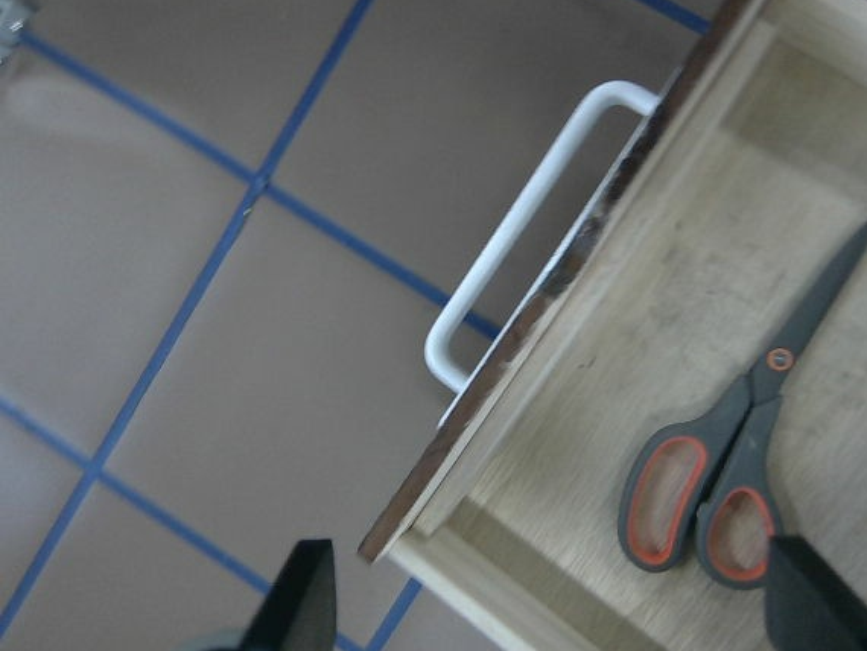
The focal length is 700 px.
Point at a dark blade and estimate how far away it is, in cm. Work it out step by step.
Location: (768, 373)
Endpoints: (753, 398), (858, 229)
Size in the image = √((858 - 753)² + (398 - 229)²) = 199 px
Actual size ≈ 9.6 cm
Depth = focal length × actual size / size in the image = 700 × 9.6 / 199 = 33.8 cm
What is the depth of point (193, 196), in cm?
50.1
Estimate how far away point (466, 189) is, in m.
0.479
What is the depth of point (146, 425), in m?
0.505
